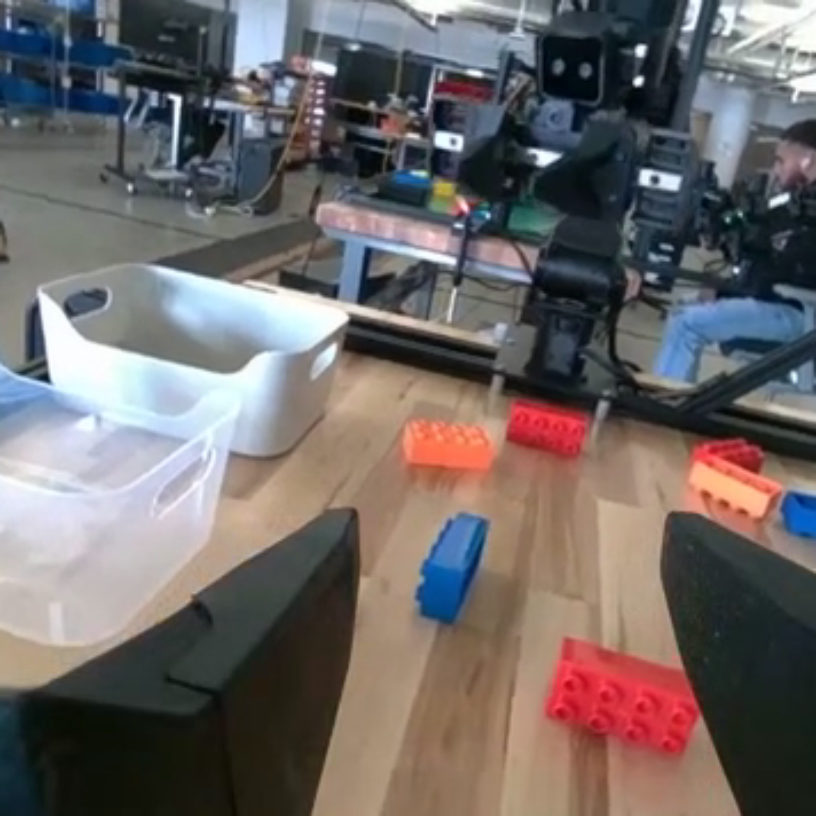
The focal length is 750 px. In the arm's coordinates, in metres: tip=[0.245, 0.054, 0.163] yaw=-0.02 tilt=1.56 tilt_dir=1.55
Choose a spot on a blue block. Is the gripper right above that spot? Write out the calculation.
Blue block: pixel (448, 569)
Going straight down, the gripper lands: below the image
Offset right in the image ~ 0.012 m
Offset up in the image ~ 0.226 m
Image right, in the arm's axes = (cos(yaw), sin(yaw)) = (cos(-0.02), sin(-0.02)) = (1.000, -0.020)
Image up, in the arm's axes = (-sin(yaw), cos(yaw)) = (0.020, 1.000)
Move = offset right * image right + offset up * image up = 0.012 * (1.000, -0.020) + 0.226 * (0.020, 1.000) = (0.017, 0.226) m
Goal = tip + move = (0.245, 0.054) + (0.017, 0.226) = (0.262, 0.280) m
Length of the move = sqrt(0.017**2 + 0.226**2) = 0.227 m
Lined up (within 0.02 m)? 0.227 >= 0.02, so no
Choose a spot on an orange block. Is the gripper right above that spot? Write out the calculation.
Orange block: pixel (438, 445)
Going straight down, the gripper lands: below the image
Offset right in the image ~ 0.005 m
Offset up in the image ~ 0.409 m
Image right, in the arm's axes = (cos(yaw), sin(yaw)) = (cos(-0.02), sin(-0.02)) = (1.000, -0.020)
Image up, in the arm's axes = (-sin(yaw), cos(yaw)) = (0.020, 1.000)
Move = offset right * image right + offset up * image up = 0.005 * (1.000, -0.020) + 0.409 * (0.020, 1.000) = (0.013, 0.409) m
Goal = tip + move = (0.245, 0.054) + (0.013, 0.409) = (0.258, 0.463) m
Length of the move = sqrt(0.013**2 + 0.409**2) = 0.409 m
Lined up (within 0.02 m)? 0.409 >= 0.02, so no
